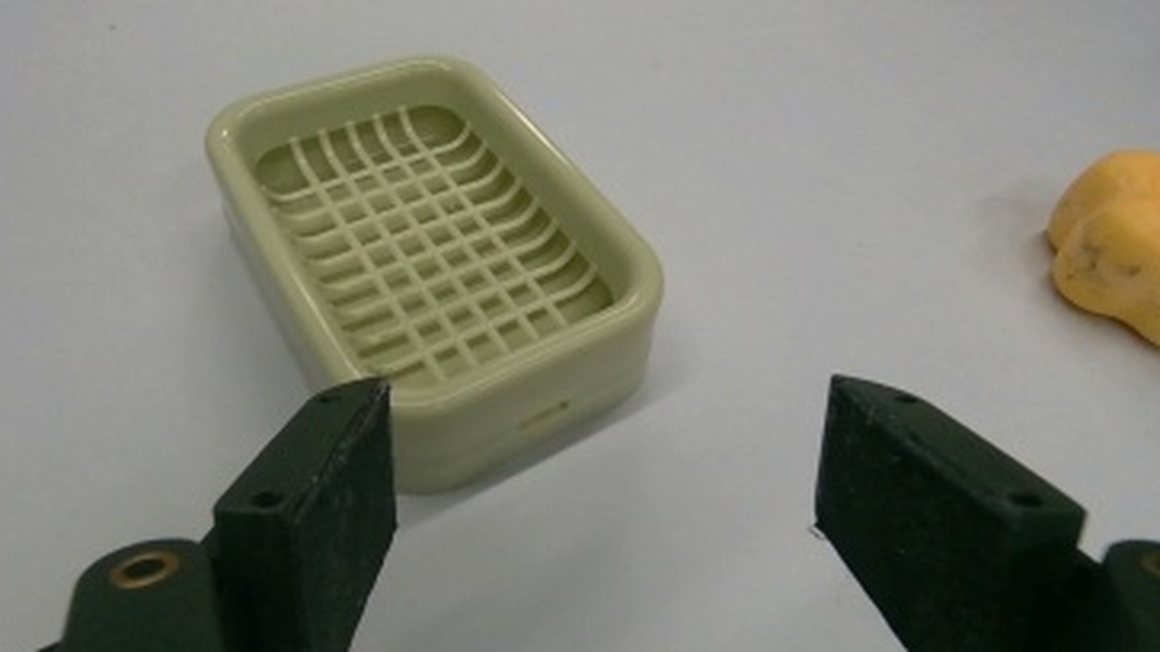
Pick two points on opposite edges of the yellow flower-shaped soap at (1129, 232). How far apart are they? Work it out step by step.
True size ≈ 5.3 cm
Endpoints: (1129, 151), (1129, 324)
Apparent size = 324 - 151 = 173 px
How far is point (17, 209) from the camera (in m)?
0.208
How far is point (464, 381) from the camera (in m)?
0.145
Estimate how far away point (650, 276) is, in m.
0.167
